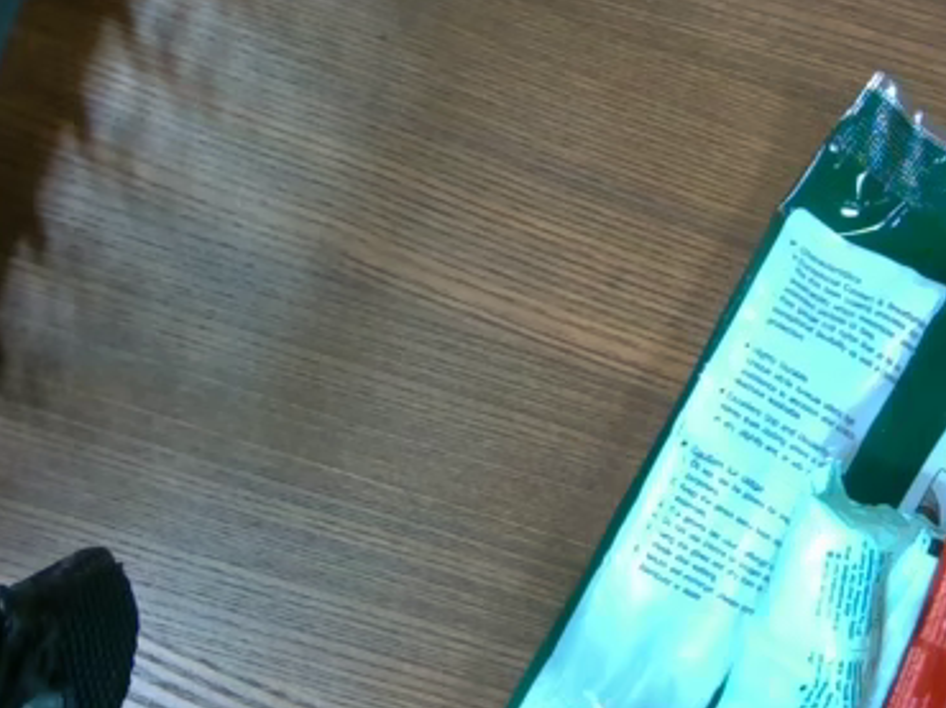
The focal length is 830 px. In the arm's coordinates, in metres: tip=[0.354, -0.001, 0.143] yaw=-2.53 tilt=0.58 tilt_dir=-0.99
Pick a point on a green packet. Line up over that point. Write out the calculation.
Green packet: pixel (926, 269)
Where the gripper would land: (556, 479)
Error right in the picture ≈ 0.109 m
Error up in the picture ≈ 0.063 m
Picture right, in the arm's axes = (cos(yaw), sin(yaw)) = (cos(-2.53), sin(-2.53)) = (-0.819, -0.574)
Picture up, in the arm's axes = (-sin(yaw), cos(yaw)) = (0.574, -0.819)
Move = error right * picture right + error up * picture up = 0.109 * (-0.819, -0.574) + 0.063 * (0.574, -0.819) = (-0.053, -0.114) m
Target = tip + move = (0.354, -0.001) + (-0.053, -0.114) = (0.301, -0.115) m
Distance to move = sqrt((-0.053)^2 + (-0.114)^2) = 0.126 m
Lined up before the move (within 0.02 m)? 0.126 >= 0.02, so no
